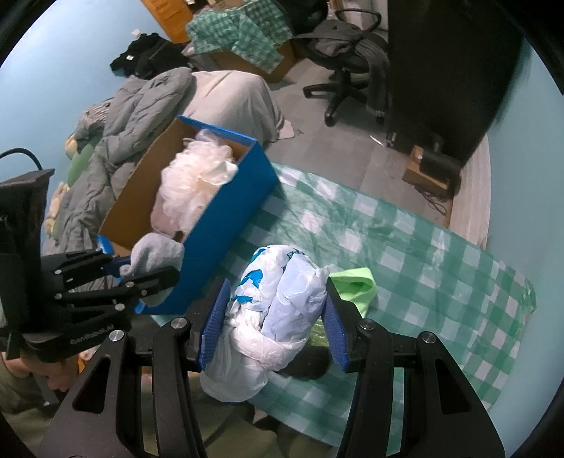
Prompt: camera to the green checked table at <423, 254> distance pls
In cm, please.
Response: 26.5 cm

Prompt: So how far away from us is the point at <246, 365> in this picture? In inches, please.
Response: 3.4 in

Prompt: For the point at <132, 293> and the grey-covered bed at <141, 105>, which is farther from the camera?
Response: The grey-covered bed at <141, 105>

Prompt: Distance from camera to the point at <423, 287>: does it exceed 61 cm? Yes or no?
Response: No

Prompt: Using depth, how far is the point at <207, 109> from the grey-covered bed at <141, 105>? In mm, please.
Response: 375 mm

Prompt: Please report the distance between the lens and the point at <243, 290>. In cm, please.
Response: 10.4 cm

